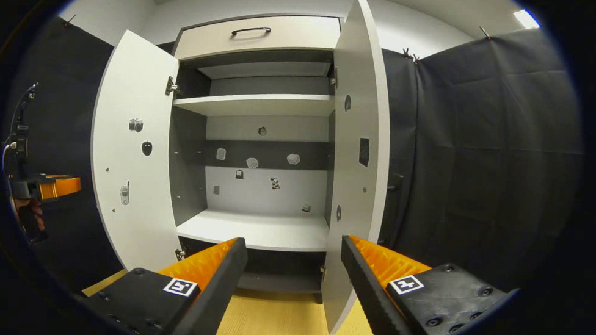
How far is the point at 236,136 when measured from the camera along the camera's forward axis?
2.619ft

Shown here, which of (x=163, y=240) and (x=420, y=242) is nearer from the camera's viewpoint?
(x=163, y=240)

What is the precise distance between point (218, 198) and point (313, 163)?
458 mm

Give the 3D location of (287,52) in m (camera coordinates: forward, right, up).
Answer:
(0.480, -0.027, 0.380)

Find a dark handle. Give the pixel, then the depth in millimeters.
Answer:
[265,28], 435 millimeters

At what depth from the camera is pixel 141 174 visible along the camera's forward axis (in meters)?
0.377

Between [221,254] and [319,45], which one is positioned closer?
[221,254]

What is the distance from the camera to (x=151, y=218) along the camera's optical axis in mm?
403

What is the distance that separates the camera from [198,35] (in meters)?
0.432

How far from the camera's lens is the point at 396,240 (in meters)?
1.130

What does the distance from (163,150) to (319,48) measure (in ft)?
1.836

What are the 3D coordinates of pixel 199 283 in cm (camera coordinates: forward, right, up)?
(7.9, -5.2, -7.3)

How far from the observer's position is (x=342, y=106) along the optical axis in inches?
16.49

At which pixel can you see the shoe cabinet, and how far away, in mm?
(258, 104), 557 mm

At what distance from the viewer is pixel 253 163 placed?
0.817 m

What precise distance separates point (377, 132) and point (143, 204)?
21.50 inches

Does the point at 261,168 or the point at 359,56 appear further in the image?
the point at 261,168

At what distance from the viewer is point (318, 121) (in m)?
0.800

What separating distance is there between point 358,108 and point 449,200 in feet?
3.054
